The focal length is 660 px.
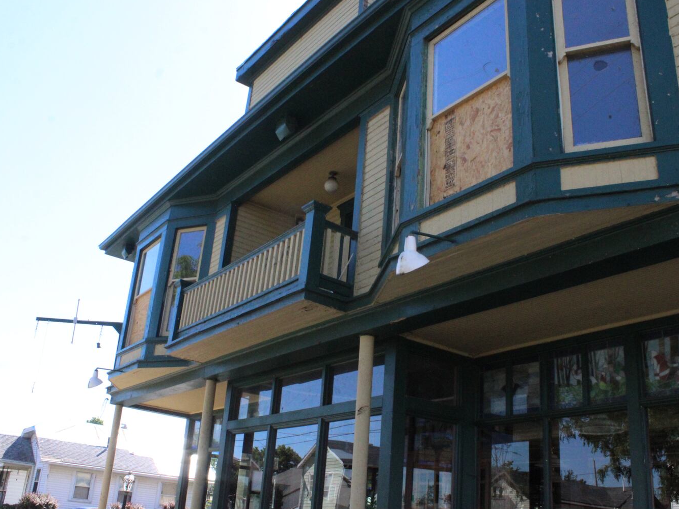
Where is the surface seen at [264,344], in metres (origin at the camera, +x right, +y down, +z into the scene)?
(-1.07, 1.27, 9.32)

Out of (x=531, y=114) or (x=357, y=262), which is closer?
(x=531, y=114)

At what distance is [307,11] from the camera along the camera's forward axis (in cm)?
1195

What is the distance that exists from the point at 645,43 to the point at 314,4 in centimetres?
779

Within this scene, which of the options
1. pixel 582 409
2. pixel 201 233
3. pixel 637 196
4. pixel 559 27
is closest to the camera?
pixel 637 196

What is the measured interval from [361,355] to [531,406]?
1994 millimetres

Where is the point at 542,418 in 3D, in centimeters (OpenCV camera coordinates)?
(222, 180, 713)

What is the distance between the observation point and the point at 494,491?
736cm

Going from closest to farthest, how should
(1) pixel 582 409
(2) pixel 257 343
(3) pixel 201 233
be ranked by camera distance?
(1) pixel 582 409 < (2) pixel 257 343 < (3) pixel 201 233

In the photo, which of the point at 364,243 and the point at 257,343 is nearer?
the point at 364,243

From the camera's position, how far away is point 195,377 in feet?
36.8

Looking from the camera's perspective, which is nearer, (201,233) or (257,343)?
(257,343)

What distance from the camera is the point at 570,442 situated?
6.80 m

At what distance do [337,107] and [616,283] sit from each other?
198 inches

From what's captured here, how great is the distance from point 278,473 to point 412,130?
5.16 meters

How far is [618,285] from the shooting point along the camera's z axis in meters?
5.69

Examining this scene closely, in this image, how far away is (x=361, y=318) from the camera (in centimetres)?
758

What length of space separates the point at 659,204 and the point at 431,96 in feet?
9.00

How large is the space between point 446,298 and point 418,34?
2.88 metres

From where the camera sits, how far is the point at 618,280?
219 inches

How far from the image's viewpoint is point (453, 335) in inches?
293

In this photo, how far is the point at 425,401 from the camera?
7.42 m

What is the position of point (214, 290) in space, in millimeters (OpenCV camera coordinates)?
(-1828, 532, 9647)
